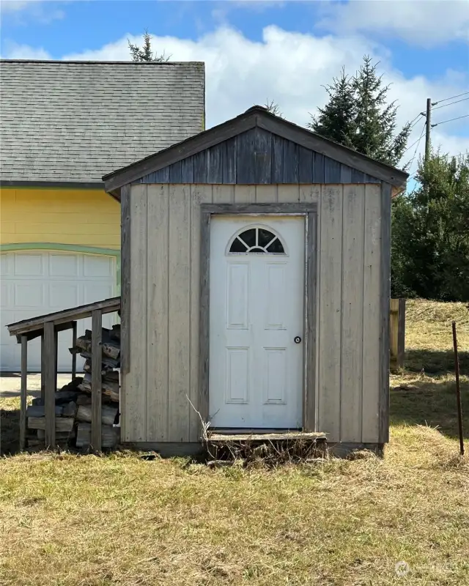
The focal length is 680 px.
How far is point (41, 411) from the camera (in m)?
6.762
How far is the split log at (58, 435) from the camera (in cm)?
674.2
